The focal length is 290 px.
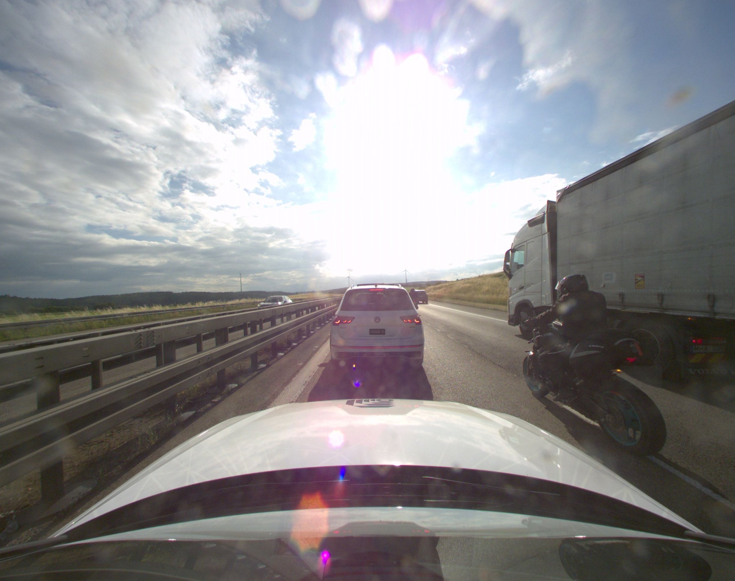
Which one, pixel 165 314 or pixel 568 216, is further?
pixel 165 314

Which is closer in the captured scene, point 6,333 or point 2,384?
point 2,384

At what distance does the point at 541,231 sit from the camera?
818 centimetres

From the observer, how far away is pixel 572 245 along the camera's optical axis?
6818 millimetres

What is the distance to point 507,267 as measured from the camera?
30.8ft

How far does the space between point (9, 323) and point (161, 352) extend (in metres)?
17.9

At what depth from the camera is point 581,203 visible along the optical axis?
6.55 meters

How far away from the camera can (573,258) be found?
6.75m

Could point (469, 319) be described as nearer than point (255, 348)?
No

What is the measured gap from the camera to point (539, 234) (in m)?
8.29

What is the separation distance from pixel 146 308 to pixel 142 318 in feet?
6.29

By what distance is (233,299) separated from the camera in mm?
35309

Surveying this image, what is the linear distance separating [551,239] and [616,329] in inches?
236

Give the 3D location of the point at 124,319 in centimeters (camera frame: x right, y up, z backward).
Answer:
(-1598, -190, -1902)

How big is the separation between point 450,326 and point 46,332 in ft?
64.1

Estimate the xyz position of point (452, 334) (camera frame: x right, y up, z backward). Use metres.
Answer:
(2.85, -1.47, -9.83)

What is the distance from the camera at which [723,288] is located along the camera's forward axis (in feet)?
12.9

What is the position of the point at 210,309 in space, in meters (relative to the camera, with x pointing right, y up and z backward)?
(-15.70, -1.86, -28.95)

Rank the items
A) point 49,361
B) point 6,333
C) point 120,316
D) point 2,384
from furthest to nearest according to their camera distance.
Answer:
point 120,316, point 6,333, point 2,384, point 49,361

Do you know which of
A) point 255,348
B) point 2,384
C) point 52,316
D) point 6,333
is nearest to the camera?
point 255,348

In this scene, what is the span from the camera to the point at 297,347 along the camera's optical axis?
8.34 m

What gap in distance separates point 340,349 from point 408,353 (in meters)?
1.29

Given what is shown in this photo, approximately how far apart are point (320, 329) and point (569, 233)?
913 cm
